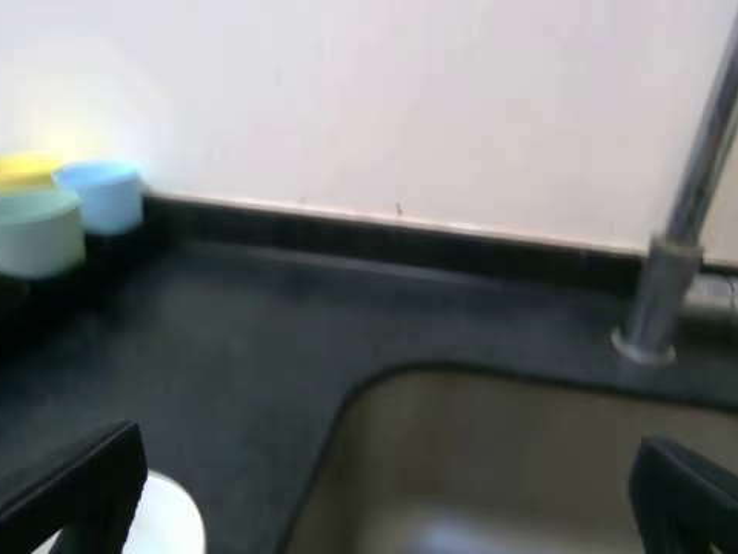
If I drew a straight line from pixel x=537, y=279 to pixel x=302, y=28, how long would it be? I need it in inches.
Answer: 12.1 inches
Pixel x=663, y=71 is how far from the camera? I need it in inches.
Answer: 15.3 inches
What is the distance between pixel x=54, y=479 and pixel x=663, y=71, measured point to point? I need it in inches.
Answer: 18.3 inches
Judge whether pixel x=54, y=479 lies more than 2 inches away from the camera.
Answer: yes
Depth-wise, which is further back, pixel x=537, y=279 or pixel x=342, y=371?
Answer: pixel x=537, y=279
